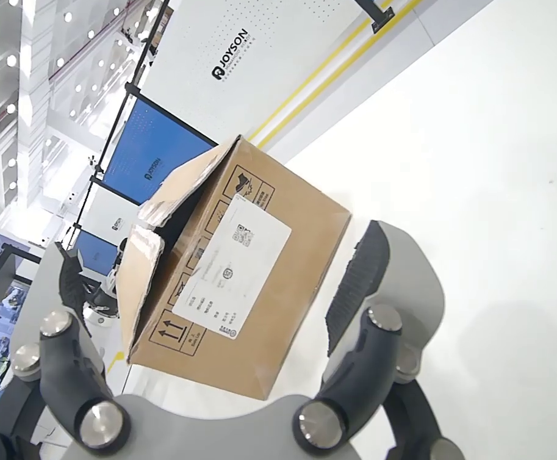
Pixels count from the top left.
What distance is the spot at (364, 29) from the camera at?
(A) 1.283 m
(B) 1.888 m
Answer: (B)
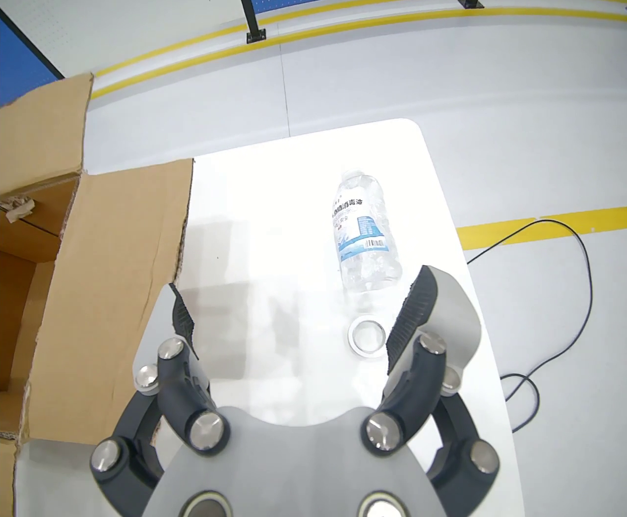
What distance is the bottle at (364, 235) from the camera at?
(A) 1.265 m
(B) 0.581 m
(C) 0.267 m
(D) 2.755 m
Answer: (C)
